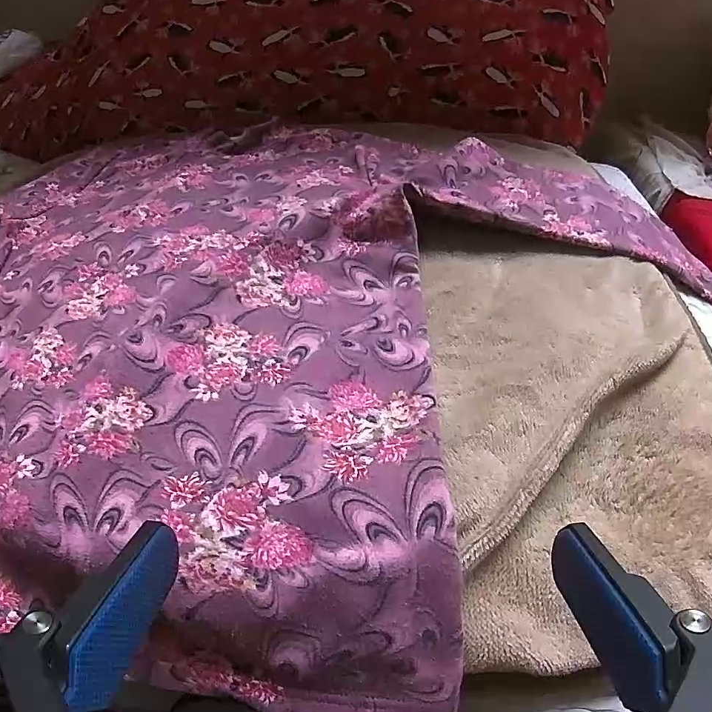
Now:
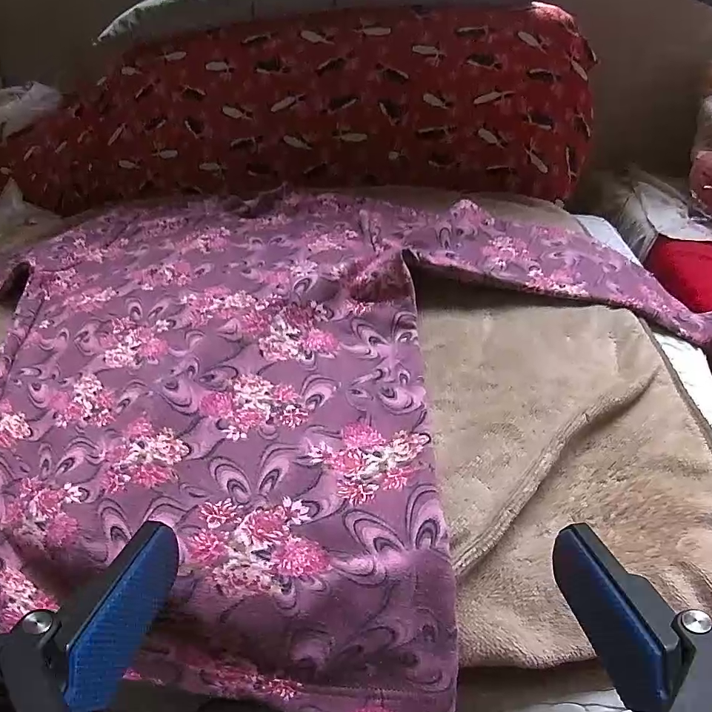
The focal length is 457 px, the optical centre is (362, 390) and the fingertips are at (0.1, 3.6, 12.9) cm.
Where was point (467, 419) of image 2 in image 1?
[476, 379]
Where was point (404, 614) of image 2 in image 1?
[401, 617]
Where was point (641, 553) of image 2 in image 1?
[670, 545]
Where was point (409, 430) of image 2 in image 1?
[409, 390]
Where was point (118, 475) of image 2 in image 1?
[72, 445]
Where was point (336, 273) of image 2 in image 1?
[327, 208]
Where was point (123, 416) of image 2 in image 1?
[83, 375]
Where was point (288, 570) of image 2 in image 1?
[264, 561]
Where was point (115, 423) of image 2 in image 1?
[74, 383]
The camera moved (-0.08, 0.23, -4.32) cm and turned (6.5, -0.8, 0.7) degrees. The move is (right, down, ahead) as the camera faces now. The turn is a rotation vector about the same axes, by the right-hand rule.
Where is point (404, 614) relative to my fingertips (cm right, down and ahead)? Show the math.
Same point in image 1: (401, 617)
Lens distortion: large, but it has little effect on this depth
With the camera's turn undone = (401, 617) rotated by (-6.5, 0.8, -0.7) degrees = (414, 686)
Parallax in y = 686 - 614 = 72 px
Pixels from centre = 686 - 390 = 296 px
Depth = (focal length * move down - pixels from centre * move ahead) / parallax = (457 * 0.23 - 296 * (-4.32)) / 72 = (105.11 - (-1278.72)) / 72 = 1383.83 / 72 = 19.2 cm
Right of the camera: about 1.9 cm
Down from the camera: about 10.4 cm
From the fingertips = (right, down, depth) - fingertips = (1.9, 10.4, 19.2) - (0.1, 3.6, 12.9) = (1.8, 6.8, 6.3) cm
Would the fingertips close on that exact spot? no
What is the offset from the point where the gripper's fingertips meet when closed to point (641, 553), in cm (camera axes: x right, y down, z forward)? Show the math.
Same point in image 1: (670, 545)
Lens distortion: too large to triangulate
Estimated depth: about 21.4 cm
Right of the camera: about 16.0 cm
Down from the camera: about 9.4 cm
From the fingertips = (right, down, depth) - fingertips = (16.0, 9.4, 21.4) - (0.1, 3.6, 12.9) = (15.9, 5.8, 8.5) cm
Would the fingertips close on that exact spot? no
